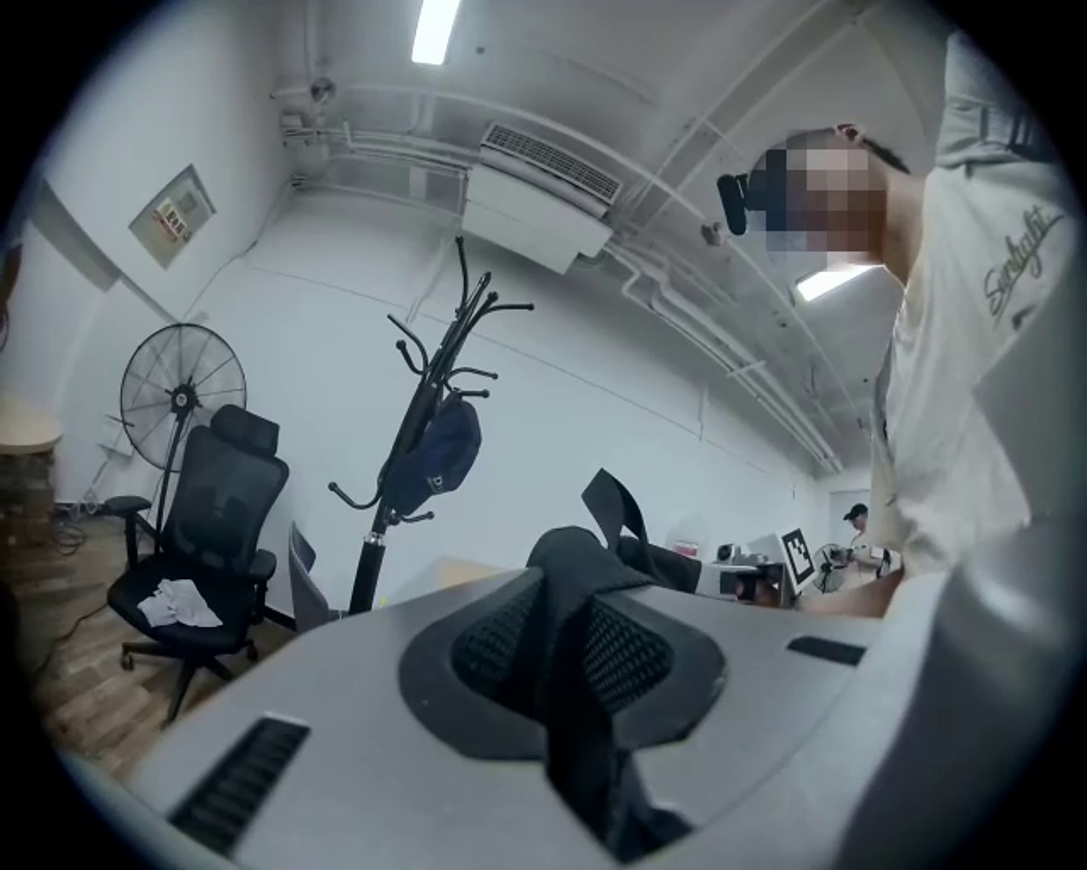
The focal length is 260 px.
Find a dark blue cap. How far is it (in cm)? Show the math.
Location: (439, 446)
Opposite edges: (415, 445), (461, 481)
Span in the image = √((461 − 415)² + (481 − 445)²) = 58 px
Physical span ≈ 12.1 cm
Distance from the camera = focal length × physical span ÷ span in the image = 260 × 12.1 ÷ 58 = 54.2 cm
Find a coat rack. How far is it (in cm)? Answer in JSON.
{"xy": [411, 423], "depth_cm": 53.7}
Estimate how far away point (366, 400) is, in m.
1.337
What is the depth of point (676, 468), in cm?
204.8
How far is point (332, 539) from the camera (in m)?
1.106
